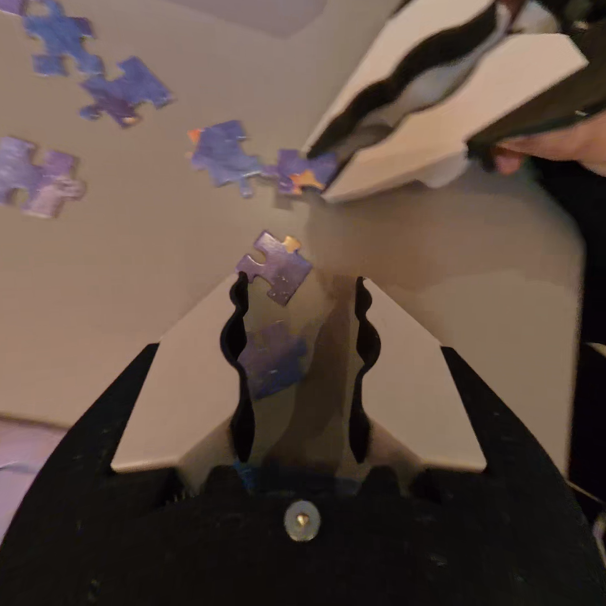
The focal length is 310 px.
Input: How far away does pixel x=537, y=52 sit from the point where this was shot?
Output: 11.0 centimeters.
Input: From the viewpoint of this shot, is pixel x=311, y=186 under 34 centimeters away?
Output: Yep.
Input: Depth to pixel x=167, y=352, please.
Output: 8.9 centimeters.
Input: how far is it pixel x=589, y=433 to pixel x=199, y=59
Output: 36.0 centimeters.
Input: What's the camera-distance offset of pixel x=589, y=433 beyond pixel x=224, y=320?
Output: 12.5 centimeters.
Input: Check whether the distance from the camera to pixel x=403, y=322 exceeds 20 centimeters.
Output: Nope.
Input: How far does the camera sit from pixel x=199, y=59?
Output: 16.8 centimeters.
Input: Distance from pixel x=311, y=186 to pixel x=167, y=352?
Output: 12.3 centimeters.
